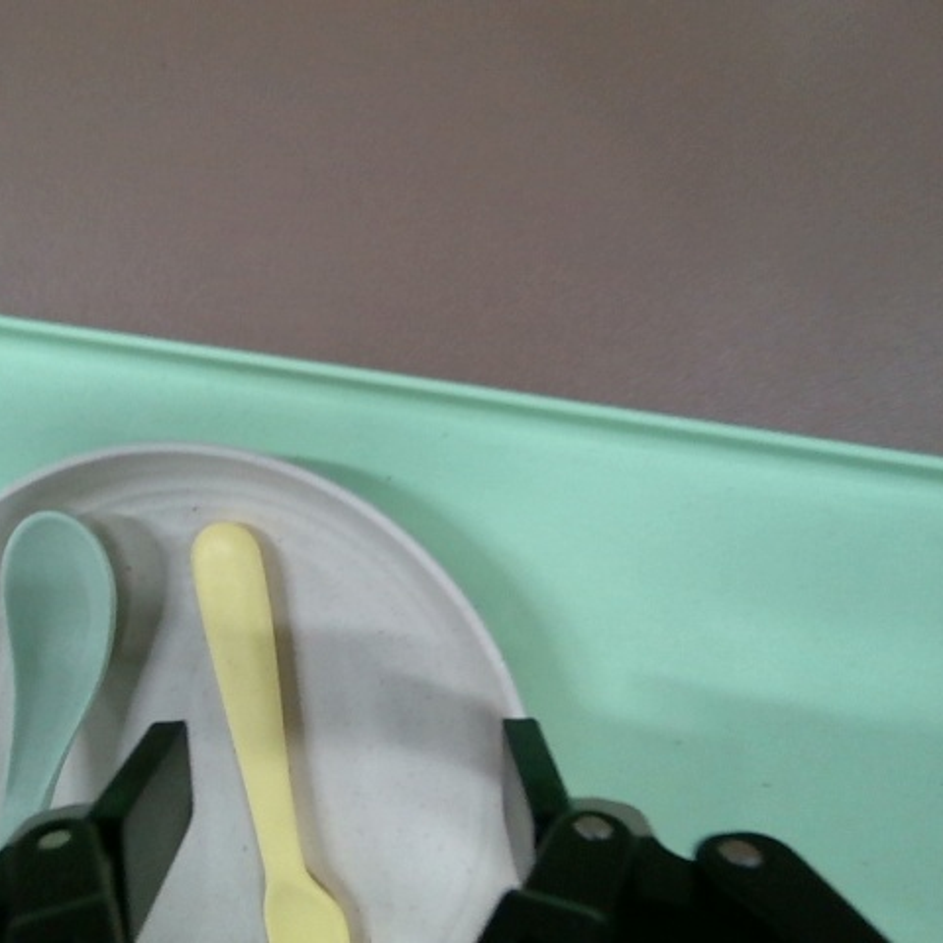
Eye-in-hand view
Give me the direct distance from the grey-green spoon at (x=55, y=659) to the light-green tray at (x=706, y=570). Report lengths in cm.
18.8 cm
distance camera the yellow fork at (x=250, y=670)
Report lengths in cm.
22.0 cm
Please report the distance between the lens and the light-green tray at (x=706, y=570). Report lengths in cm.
21.1 cm
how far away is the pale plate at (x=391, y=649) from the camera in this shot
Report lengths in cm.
22.1 cm
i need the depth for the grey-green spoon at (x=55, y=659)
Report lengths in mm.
221 mm
